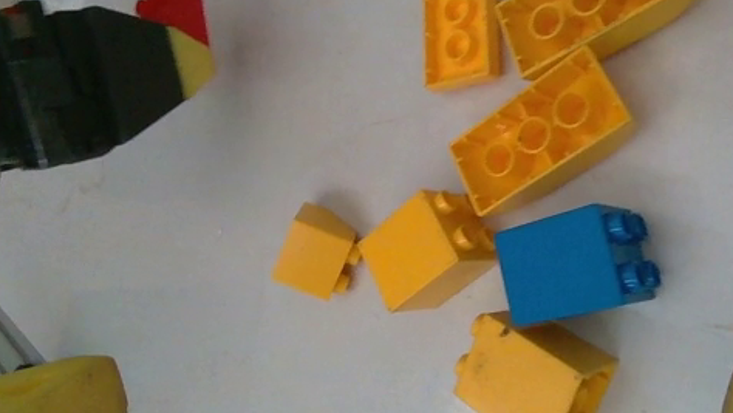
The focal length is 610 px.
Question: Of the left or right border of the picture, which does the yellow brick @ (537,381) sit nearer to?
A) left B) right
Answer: B

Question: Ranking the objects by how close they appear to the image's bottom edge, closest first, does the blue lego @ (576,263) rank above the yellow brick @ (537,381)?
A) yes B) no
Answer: B

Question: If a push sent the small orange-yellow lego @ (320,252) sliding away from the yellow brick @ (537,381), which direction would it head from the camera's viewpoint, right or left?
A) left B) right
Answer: A

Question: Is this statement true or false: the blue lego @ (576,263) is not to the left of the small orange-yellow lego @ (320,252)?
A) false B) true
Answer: B

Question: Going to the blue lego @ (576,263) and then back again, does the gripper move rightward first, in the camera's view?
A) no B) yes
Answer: B

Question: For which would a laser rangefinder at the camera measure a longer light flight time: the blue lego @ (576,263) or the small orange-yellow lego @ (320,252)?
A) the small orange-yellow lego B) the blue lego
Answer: A

